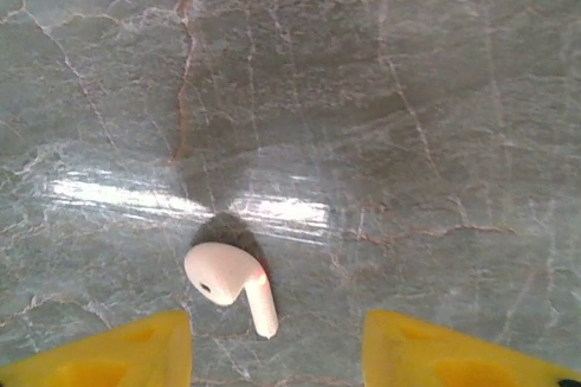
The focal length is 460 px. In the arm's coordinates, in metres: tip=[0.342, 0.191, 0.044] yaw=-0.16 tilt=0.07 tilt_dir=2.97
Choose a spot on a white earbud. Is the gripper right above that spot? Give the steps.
White earbud: pixel (220, 270)
Where the gripper would land: (283, 252)
Error right in the image ≈ -0.014 m
Error up in the image ≈ 0.000 m
Image right, in the arm's axes = (cos(yaw), sin(yaw)) = (cos(-0.16), sin(-0.16)) = (0.987, -0.159)
Image up, in the arm's axes = (-sin(yaw), cos(yaw)) = (0.159, 0.987)
Move = error right × image right + error up × image up = -0.014 × (0.987, -0.159) + 0.000 × (0.159, 0.987) = (-0.014, 0.002) m
Goal = tip + move = (0.342, 0.191) + (-0.014, 0.002) = (0.328, 0.193) m
Distance to move = √((-0.014)² + 0.002²) = 0.014 m
Lined up (within 0.02 m)? 0.014 < 0.02, so yes
